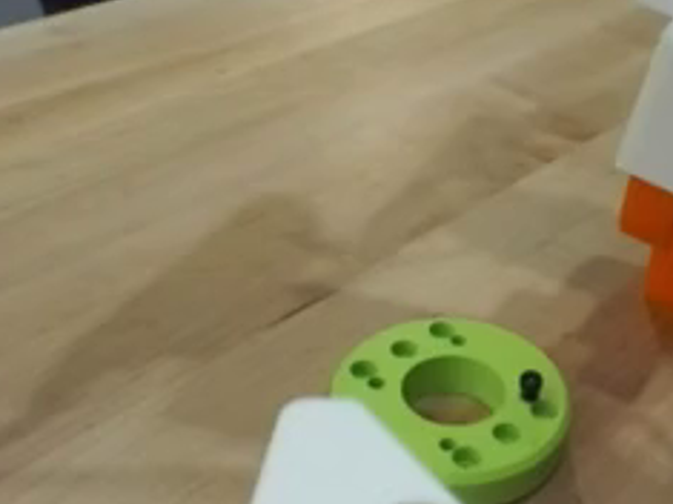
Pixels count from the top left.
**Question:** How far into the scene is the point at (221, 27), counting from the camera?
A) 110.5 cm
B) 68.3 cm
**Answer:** B)

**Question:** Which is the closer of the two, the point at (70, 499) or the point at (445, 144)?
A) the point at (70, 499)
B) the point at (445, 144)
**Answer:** A)

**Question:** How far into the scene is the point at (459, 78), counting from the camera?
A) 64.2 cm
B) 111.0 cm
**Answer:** A)

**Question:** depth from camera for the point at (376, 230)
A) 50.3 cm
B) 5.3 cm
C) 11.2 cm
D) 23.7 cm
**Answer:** A)

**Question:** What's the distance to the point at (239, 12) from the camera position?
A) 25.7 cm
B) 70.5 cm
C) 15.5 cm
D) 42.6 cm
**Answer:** B)

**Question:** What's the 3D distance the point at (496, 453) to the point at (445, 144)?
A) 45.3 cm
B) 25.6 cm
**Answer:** B)

